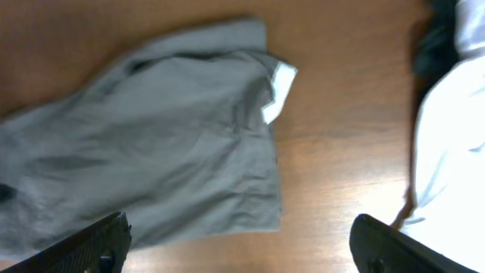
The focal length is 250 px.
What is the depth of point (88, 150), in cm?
41.6
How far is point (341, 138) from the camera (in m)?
0.358
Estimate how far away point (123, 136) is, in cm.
40.4
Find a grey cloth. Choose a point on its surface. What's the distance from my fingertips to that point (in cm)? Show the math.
Where the fingertips would meet: pixel (239, 226), depth: about 9.5 cm
Grey cloth: pixel (150, 148), depth: about 40.0 cm
Forward = object depth - fingertip depth = 40.0 - 9.5 = 30.5 cm
Right of the fingertips: about -14.6 cm
Down from the fingertips: about -1.4 cm
Straight-line distance = sqrt(forward^2 + right^2 + down^2) = sqrt(30.5^2 + (-14.6)^2 + (-1.4)^2) = 33.8 cm
